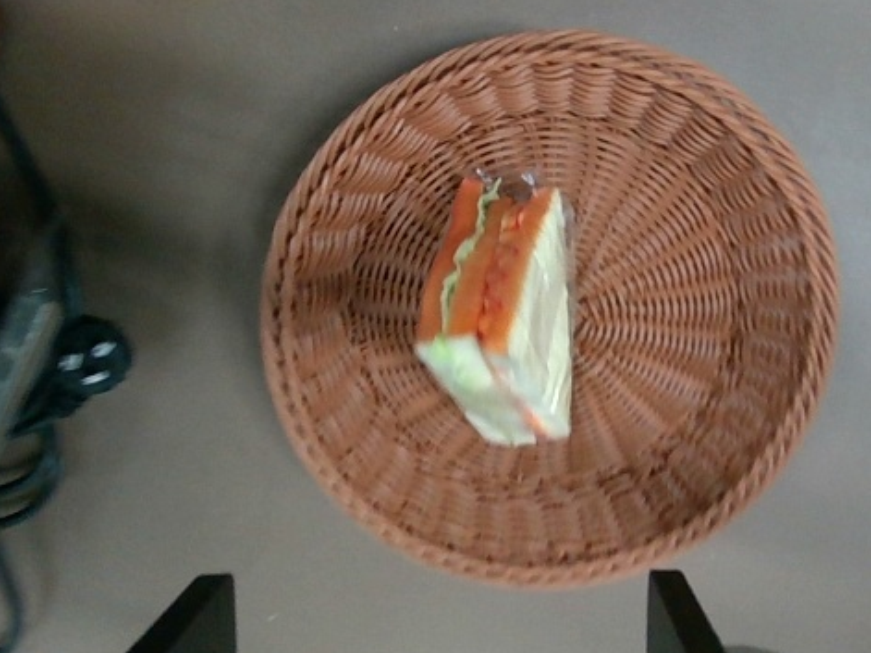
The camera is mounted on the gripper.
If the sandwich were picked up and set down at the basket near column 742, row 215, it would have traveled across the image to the right.
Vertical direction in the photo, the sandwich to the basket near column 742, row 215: up.
